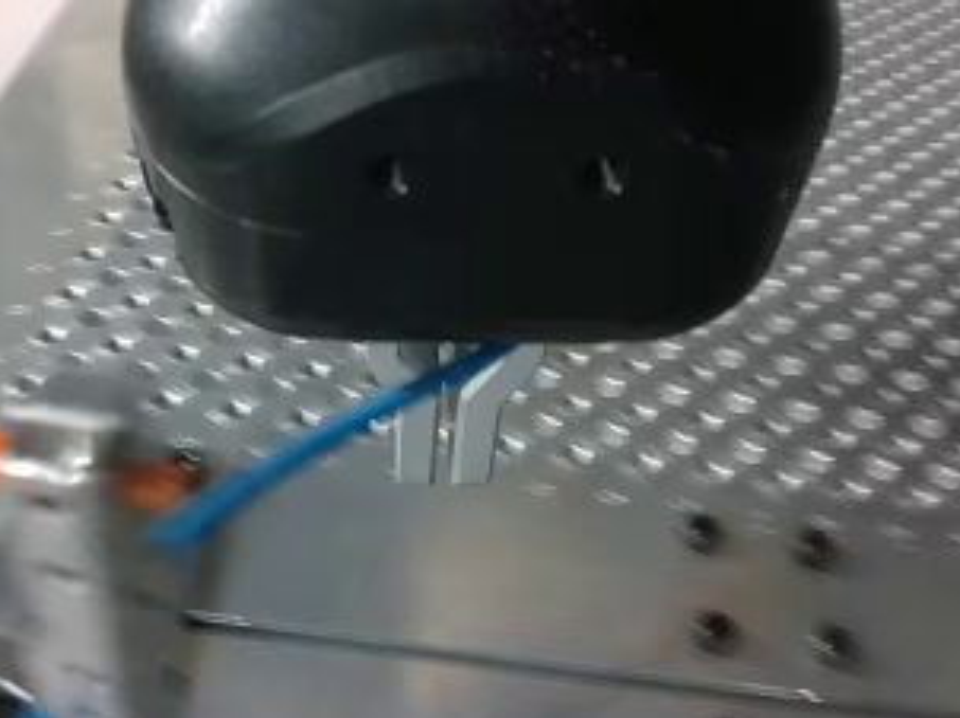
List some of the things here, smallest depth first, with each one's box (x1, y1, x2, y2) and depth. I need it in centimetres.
- black bolt: [690, 610, 741, 654], 24.1 cm
- black bolt: [807, 623, 858, 667], 24.5 cm
- black bolt: [680, 511, 725, 553], 26.0 cm
- black bolt: [792, 524, 839, 572], 26.0 cm

